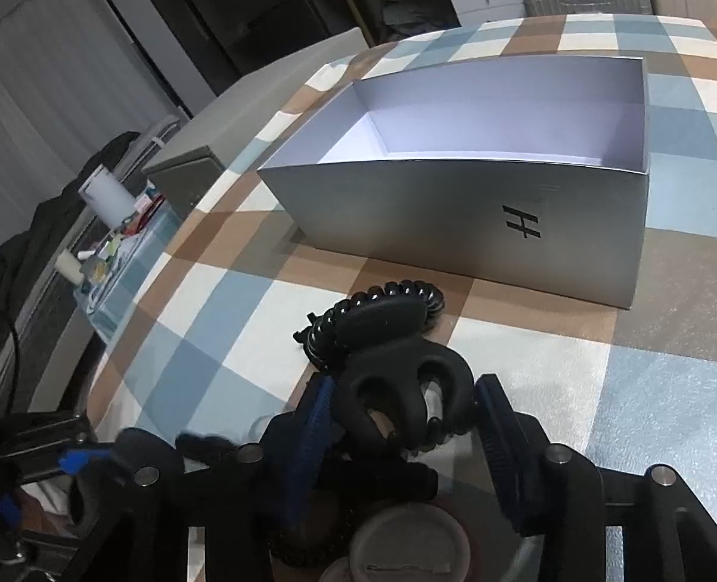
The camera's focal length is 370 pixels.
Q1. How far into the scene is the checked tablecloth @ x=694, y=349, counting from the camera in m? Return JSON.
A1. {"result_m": 0.088}

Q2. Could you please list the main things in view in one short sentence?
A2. An open silver box, a black claw hair clip, a black coiled hair tie, a round lidded item and a checked tablecloth are in view, along with the gripper's black jaws.

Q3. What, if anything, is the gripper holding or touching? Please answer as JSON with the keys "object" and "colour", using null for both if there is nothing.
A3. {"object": "claw hair clip", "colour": "black"}

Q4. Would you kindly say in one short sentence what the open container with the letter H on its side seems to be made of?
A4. It seems to be made of cardboard.

